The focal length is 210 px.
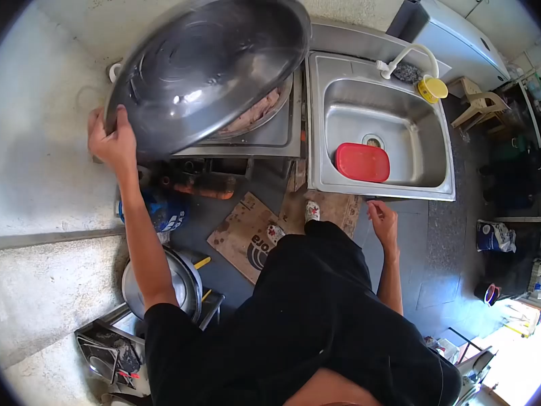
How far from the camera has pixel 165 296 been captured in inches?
12.07

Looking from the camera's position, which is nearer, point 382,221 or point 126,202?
point 126,202

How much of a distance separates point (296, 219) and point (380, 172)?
74.3 cm

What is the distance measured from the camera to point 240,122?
0.647 m

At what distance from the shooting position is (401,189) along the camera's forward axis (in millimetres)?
629

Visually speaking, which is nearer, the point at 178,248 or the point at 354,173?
the point at 354,173

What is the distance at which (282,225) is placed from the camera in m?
1.475

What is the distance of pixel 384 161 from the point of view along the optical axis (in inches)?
29.70

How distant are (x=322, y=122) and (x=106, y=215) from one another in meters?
1.242

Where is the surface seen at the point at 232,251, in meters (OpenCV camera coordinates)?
(-0.282, 0.359, 1.490)

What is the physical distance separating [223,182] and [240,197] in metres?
0.198

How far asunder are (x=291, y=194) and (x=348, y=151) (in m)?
0.691

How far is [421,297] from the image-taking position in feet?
4.481

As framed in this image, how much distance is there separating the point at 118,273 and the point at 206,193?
0.787m

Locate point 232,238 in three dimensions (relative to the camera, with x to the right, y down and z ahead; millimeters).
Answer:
(-282, 259, 1488)

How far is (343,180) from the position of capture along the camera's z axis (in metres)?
0.610

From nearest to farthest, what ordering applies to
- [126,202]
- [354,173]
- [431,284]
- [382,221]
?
1. [126,202]
2. [382,221]
3. [354,173]
4. [431,284]

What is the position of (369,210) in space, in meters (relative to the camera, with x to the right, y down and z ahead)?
(0.269, 0.020, 0.516)

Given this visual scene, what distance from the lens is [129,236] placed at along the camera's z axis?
297mm

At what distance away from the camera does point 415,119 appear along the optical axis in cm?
72.6

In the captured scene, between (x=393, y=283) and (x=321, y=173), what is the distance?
0.373 metres

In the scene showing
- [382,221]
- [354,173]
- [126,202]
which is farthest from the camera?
[354,173]
